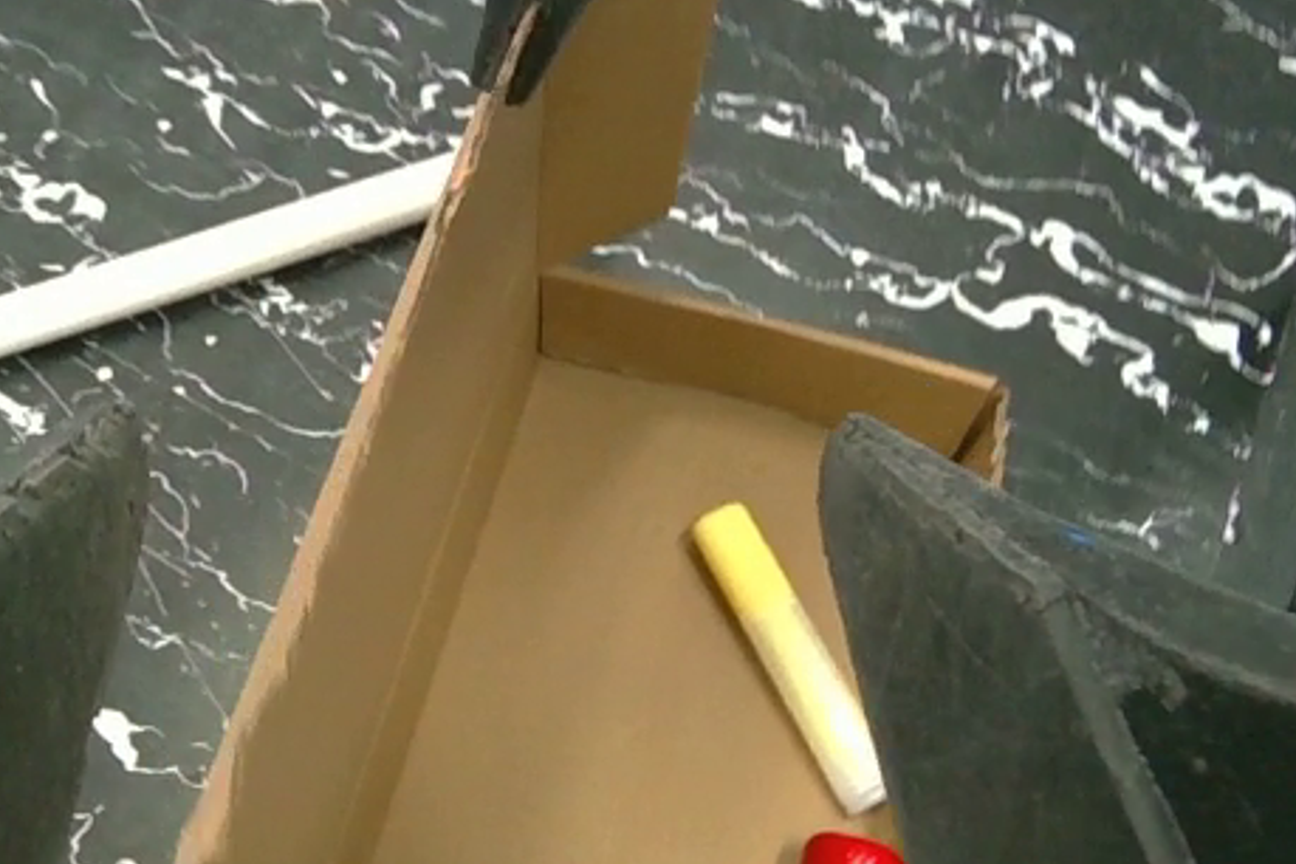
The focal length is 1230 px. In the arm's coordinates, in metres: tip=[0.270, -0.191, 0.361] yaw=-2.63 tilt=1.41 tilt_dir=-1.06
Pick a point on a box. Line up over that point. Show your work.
Box: pixel (515, 775)
Where the gripper would land: (530, 812)
Offset right in the picture ~ -0.005 m
Offset up in the picture ~ 0.013 m
Picture right, in the arm's axes = (cos(yaw), sin(yaw)) = (cos(-2.63), sin(-2.63)) = (-0.872, -0.490)
Picture up, in the arm's axes = (-sin(yaw), cos(yaw)) = (0.490, -0.872)
Move = offset right * picture right + offset up * picture up = -0.005 * (-0.872, -0.490) + 0.013 * (0.490, -0.872) = (0.011, -0.009) m
New position = tip + move = (0.270, -0.191) + (0.011, -0.009) = (0.281, -0.200) m
Length of the move = sqrt(0.011**2 + (-0.009)**2) = 0.014 m
Lined up already (within 0.02 m)? 0.014 < 0.02, so yes
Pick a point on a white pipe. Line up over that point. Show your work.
White pipe: pixel (249, 247)
Where the gripper would land: (530, 812)
Offset right in the picture ~ -0.121 m
Offset up in the picture ~ 0.232 m
Picture right, in the arm's axes = (cos(yaw), sin(yaw)) = (cos(-2.63), sin(-2.63)) = (-0.872, -0.490)
Picture up, in the arm's axes = (-sin(yaw), cos(yaw)) = (0.490, -0.872)
Move = offset right * picture right + offset up * picture up = -0.121 * (-0.872, -0.490) + 0.232 * (0.490, -0.872) = (0.219, -0.143) m
New position = tip + move = (0.270, -0.191) + (0.219, -0.143) = (0.489, -0.334) m
Length of the move = sqrt(0.219**2 + (-0.143)**2) = 0.262 m
Lined up already (within 0.02 m)? 0.262 >= 0.02, so no
